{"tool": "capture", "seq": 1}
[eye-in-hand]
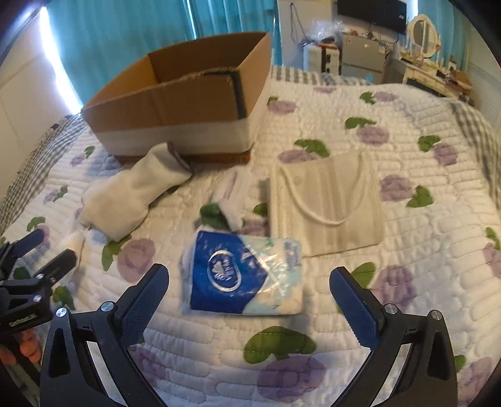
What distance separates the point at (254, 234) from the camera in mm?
164mm

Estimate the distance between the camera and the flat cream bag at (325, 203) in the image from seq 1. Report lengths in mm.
152mm

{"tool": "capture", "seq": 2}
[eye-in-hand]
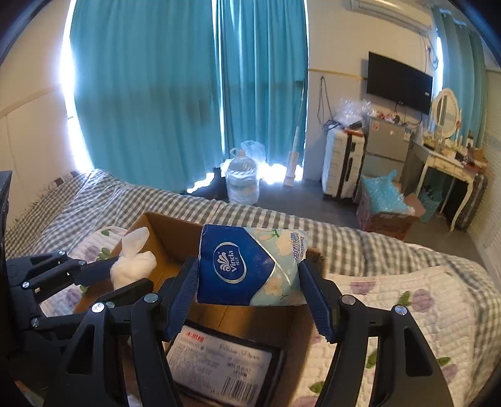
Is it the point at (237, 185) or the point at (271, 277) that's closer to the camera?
the point at (271, 277)

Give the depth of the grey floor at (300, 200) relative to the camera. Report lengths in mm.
1690mm

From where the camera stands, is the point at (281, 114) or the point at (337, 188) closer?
the point at (337, 188)

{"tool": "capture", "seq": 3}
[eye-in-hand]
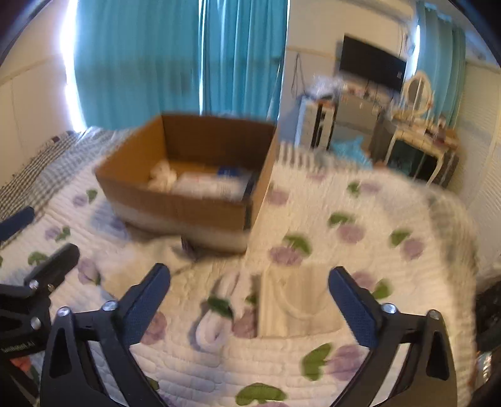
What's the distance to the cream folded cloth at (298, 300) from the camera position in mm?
197mm

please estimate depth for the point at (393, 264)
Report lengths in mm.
224mm

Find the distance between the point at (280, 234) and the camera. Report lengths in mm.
289mm

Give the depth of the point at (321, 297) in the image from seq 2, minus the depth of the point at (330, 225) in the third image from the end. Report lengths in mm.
-68mm

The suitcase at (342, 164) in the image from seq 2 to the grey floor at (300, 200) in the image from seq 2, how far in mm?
500mm

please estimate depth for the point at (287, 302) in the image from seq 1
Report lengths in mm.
110mm

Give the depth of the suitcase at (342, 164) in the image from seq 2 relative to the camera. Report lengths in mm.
1406mm

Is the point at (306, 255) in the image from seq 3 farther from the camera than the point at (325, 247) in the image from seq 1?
yes

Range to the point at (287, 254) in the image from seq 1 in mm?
124mm

